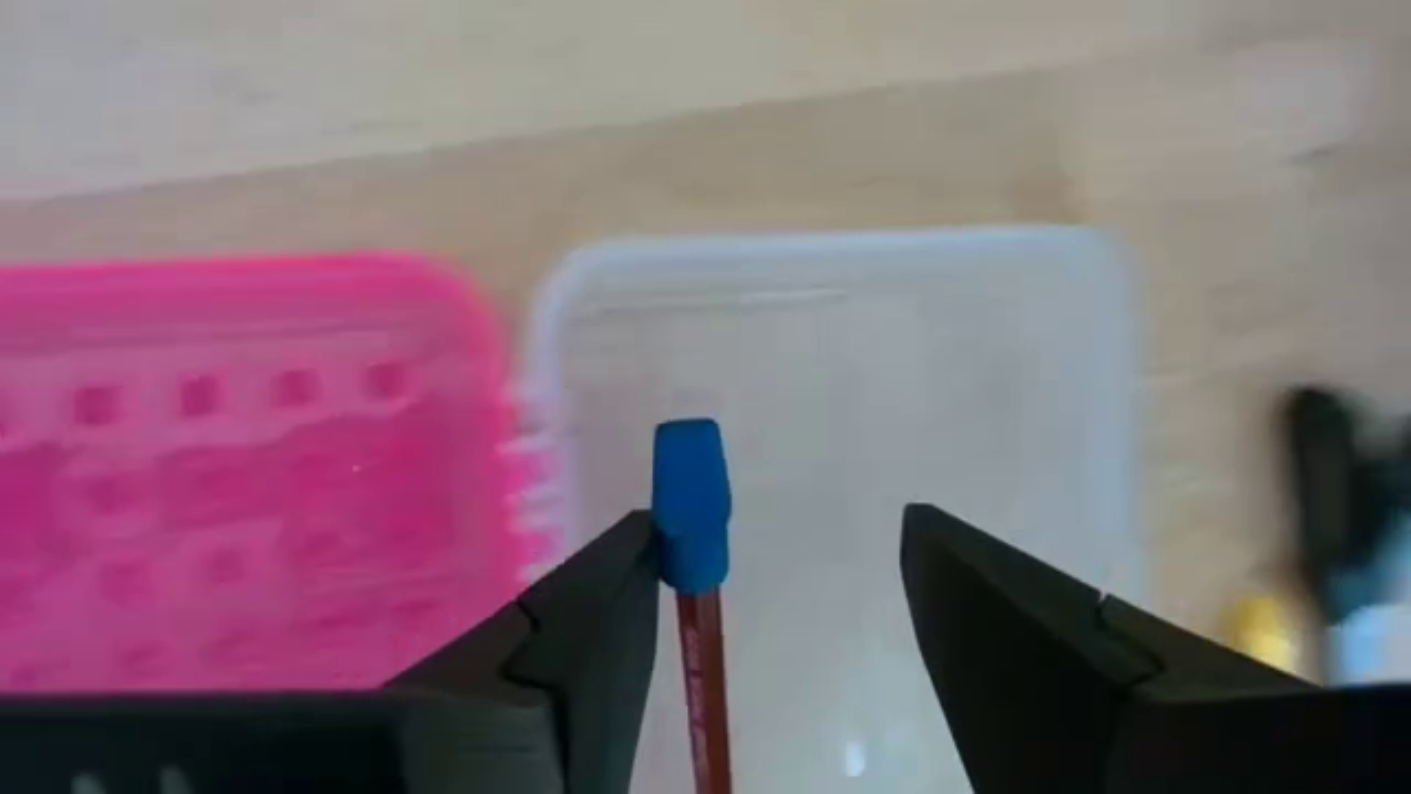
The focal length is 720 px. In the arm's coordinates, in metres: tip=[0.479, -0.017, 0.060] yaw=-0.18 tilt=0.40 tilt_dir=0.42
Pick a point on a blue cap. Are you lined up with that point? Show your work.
Blue cap: at (693, 508)
Spot straight below the gripper: (678, 460)
Offset right in the picture ≈ -0.015 m (measured parallel to the ground, though from here the point appears right of the landing spot)
Offset up in the picture ≈ 0.006 m (measured parallel to the ground, though from here the point appears below the landing spot)
Picture right, in the arm's axes = (cos(yaw), sin(yaw)) = (cos(-0.18), sin(-0.18)) = (0.984, -0.179)
Picture up, in the arm's axes = (-sin(yaw), cos(yaw)) = (0.179, 0.984)
Move = offset right × picture right + offset up × picture up = -0.015 × (0.984, -0.179) + 0.006 × (0.179, 0.984) = (-0.014, 0.009) m
New position = tip + move = (0.479, -0.017) + (-0.014, 0.009) = (0.465, -0.008) m
Length of the move = √((-0.014)² + 0.009²) = 0.017 m
Lined up (within 0.02 m)? 0.017 < 0.02, so yes
